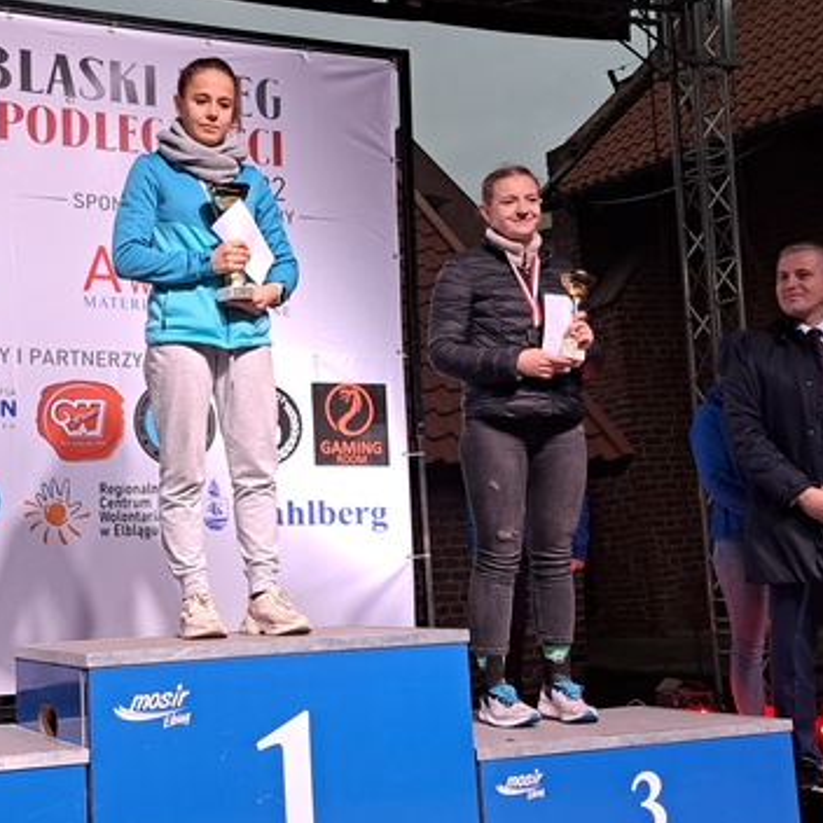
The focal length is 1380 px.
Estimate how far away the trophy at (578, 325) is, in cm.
410.3
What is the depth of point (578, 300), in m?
4.053
